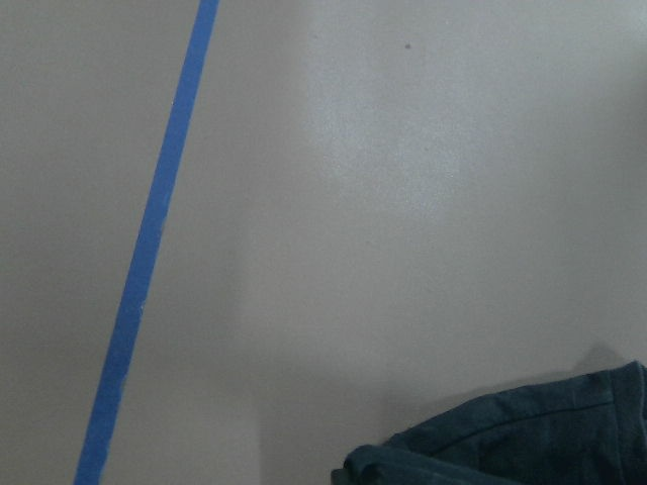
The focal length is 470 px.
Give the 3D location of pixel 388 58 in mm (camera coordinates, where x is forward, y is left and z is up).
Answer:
(286, -39, 114)

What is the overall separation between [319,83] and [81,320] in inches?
6.84

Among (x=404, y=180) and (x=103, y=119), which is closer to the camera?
(x=103, y=119)

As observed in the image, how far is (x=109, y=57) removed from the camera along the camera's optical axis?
0.782 ft

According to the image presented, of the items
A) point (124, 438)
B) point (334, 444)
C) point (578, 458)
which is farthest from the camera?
point (578, 458)

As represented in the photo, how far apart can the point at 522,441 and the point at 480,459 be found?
26mm

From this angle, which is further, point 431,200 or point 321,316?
point 431,200

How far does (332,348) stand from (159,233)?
97 mm

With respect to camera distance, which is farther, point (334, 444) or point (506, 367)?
point (506, 367)

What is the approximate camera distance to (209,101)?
0.24 meters

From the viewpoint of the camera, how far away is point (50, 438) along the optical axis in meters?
0.18

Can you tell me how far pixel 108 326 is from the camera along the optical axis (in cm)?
20.1

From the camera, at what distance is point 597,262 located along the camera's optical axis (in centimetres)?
28.2

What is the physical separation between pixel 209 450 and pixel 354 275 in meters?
0.10

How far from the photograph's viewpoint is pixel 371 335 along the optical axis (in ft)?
0.76

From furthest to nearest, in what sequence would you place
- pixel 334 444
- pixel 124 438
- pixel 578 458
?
pixel 578 458, pixel 334 444, pixel 124 438

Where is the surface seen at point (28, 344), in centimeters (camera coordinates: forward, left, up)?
(19.1, 12.1, -4.0)

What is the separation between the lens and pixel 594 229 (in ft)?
0.95

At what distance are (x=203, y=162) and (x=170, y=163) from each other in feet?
0.05

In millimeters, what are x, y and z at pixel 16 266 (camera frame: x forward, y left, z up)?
(199, 130, -9)

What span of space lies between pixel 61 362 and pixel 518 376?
0.22 m

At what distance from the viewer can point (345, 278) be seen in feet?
0.77

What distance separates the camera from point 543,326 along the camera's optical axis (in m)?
0.26
